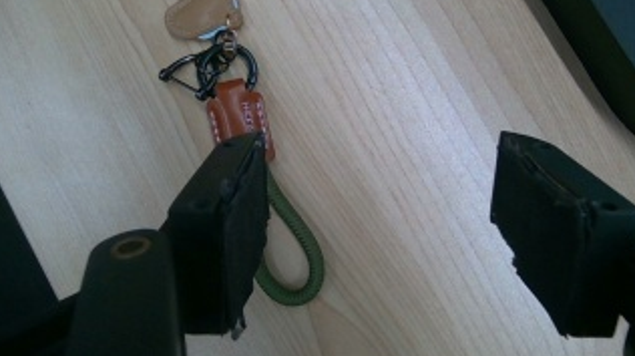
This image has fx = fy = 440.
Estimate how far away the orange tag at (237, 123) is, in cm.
19.6
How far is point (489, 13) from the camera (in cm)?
20.9
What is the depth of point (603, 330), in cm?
7.3
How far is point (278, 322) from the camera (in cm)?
19.8
